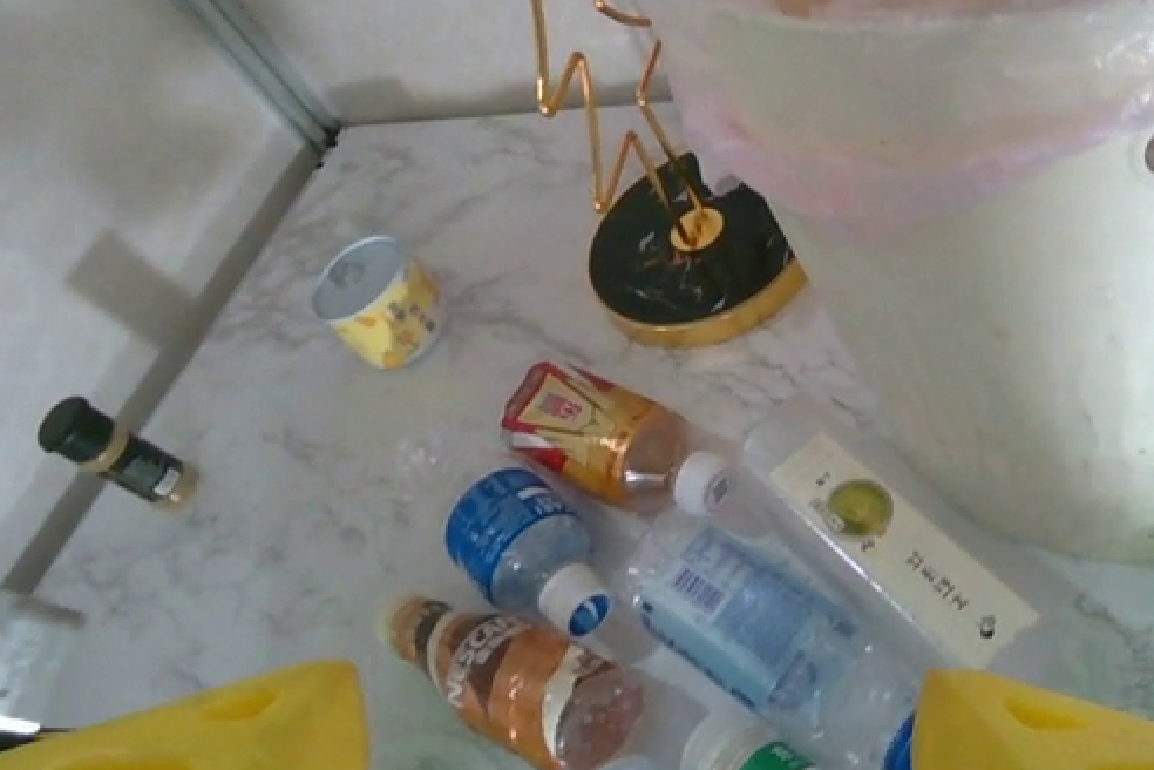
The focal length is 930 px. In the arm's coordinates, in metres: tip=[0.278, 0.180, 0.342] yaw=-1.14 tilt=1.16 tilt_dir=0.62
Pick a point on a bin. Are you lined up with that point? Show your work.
Bin: pixel (1105, 327)
Spot straight below the gripper: below the image
Error right in the image ≈ 0.078 m
Error up in the image ≈ 0.134 m
Image right, in the arm's axes = (cos(yaw), sin(yaw)) = (cos(-1.14), sin(-1.14)) = (0.418, -0.909)
Image up, in the arm's axes = (-sin(yaw), cos(yaw)) = (0.909, 0.418)
Move = error right × image right + error up × image up = 0.078 × (0.418, -0.909) + 0.134 × (0.909, 0.418) = (0.154, -0.015) m
Goal = tip + move = (0.278, 0.180) + (0.154, -0.015) = (0.432, 0.165) m
Distance to move = √(0.154² + (-0.015)²) = 0.155 m
Lined up (within 0.02 m)? 0.155 ≥ 0.02, so no
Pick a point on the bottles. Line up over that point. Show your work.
Bottles: pixel (754, 620)
Spot straight below the gripper: below the image
Error right in the image ≈ -0.065 m
Error up in the image ≈ 0.130 m
Image right, in the arm's axes = (cos(yaw), sin(yaw)) = (cos(-1.14), sin(-1.14)) = (0.418, -0.909)
Image up, in the arm's axes = (-sin(yaw), cos(yaw)) = (0.909, 0.418)
Move = error right × image right + error up × image up = -0.065 × (0.418, -0.909) + 0.130 × (0.909, 0.418) = (0.091, 0.113) m
Goal = tip + move = (0.278, 0.180) + (0.091, 0.113) = (0.369, 0.293) m
Distance to move = √(0.091² + 0.113²) = 0.145 m
Lined up to begin with (within 0.02 m)? 0.145 ≥ 0.02, so no
